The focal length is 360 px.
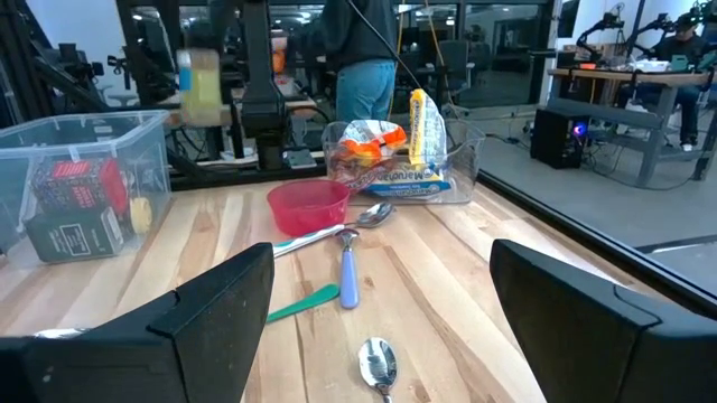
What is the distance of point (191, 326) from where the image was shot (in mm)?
62

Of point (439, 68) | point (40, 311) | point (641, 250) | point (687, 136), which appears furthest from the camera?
point (439, 68)

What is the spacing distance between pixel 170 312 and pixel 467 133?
646 mm

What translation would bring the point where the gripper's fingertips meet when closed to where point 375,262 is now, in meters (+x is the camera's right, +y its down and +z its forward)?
(0.011, 0.055, 0.326)

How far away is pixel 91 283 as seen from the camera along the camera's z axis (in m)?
0.407

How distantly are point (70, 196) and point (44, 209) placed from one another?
0.114ft

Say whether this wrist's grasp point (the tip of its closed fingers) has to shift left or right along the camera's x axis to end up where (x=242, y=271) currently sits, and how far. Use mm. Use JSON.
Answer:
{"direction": "left", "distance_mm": 37}

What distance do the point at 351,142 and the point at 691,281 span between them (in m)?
0.429

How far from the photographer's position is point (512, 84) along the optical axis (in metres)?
4.998

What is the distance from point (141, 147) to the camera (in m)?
0.491

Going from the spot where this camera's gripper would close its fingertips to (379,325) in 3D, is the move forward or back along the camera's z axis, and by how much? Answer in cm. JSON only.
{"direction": "forward", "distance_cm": 22.8}

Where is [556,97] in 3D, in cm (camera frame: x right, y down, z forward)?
(188.5, -97.7, 345.1)

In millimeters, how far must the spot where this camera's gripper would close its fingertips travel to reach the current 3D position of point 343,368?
218

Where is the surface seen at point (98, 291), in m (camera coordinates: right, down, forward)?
(-0.283, 0.099, 0.394)

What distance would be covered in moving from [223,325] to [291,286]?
1.093ft

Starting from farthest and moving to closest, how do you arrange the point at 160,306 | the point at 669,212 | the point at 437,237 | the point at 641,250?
the point at 669,212 > the point at 641,250 > the point at 437,237 > the point at 160,306

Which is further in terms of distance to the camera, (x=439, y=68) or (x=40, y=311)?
(x=439, y=68)

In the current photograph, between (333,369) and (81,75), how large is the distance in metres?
1.831

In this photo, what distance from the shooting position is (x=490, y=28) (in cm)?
477.7

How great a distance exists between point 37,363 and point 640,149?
3803mm

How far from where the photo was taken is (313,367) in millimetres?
294

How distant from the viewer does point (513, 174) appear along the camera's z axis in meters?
3.169

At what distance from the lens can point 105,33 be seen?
10.617 feet

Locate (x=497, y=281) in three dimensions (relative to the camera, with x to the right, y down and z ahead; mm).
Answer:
(40, 23, 104)

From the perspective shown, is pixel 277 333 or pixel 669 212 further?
pixel 669 212

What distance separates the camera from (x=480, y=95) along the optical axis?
507.7 centimetres

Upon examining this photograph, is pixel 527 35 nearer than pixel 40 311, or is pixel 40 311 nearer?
pixel 40 311
